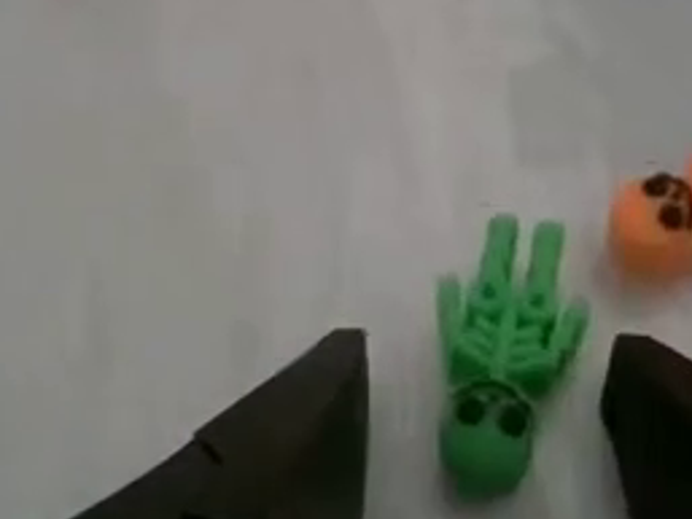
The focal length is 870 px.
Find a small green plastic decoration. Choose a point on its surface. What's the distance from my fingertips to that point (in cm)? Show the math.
Where the fingertips would meet: at (493, 370), depth ≈ 10.9 cm
Small green plastic decoration: at (507, 329), depth ≈ 11.0 cm
Ahead = object depth - fingertip depth = 11.0 - 10.9 = 0.1 cm
Right of the fingertips ≈ 0.2 cm
Down from the fingertips ≈ -0.5 cm
Straight-line distance = √(ahead² + right² + down²) = √(0.1² + 0.2² + (-0.5)²) = 0.5 cm
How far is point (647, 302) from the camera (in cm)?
12.5
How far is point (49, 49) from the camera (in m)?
0.159
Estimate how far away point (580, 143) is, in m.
0.141
